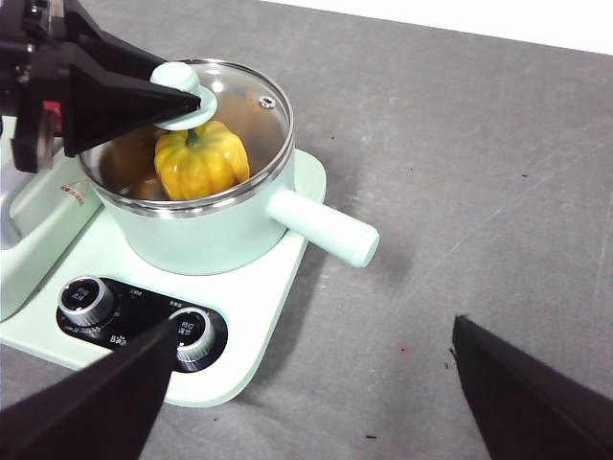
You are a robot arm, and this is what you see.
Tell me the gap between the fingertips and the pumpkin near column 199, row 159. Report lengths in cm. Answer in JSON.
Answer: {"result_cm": 27.2}
